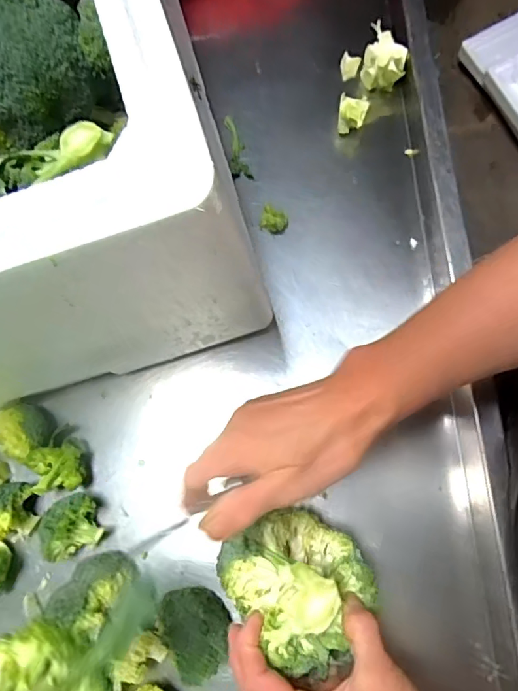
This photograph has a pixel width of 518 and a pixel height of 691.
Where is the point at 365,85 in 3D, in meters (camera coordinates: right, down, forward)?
(0.115, -0.282, 0.537)

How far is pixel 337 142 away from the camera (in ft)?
1.759

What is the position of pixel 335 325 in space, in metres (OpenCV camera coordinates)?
(0.074, -0.019, 0.479)

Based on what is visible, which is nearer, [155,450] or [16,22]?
[16,22]

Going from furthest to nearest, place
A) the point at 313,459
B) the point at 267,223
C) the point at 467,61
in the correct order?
the point at 467,61 > the point at 267,223 > the point at 313,459

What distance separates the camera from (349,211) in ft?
1.664

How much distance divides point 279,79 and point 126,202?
42.9 centimetres

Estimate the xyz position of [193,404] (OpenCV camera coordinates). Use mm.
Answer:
(-62, 56, 470)

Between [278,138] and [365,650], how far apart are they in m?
0.481

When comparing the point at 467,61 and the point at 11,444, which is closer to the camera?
the point at 11,444

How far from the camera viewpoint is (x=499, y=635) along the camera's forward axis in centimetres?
40.1

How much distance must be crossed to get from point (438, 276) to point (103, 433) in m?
0.358

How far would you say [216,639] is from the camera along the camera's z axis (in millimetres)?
385

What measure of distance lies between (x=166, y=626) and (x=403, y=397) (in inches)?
10.41

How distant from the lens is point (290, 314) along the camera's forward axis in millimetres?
478

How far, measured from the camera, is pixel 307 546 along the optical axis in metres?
0.378

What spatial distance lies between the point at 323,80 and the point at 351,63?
0.036m

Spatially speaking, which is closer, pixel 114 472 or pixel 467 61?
pixel 114 472

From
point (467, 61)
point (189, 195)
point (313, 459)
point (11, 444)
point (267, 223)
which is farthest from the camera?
point (467, 61)

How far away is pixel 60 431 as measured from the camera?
0.452 metres

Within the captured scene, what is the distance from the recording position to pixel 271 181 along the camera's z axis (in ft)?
1.706

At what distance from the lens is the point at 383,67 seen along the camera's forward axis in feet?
1.666

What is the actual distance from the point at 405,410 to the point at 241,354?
0.214 meters
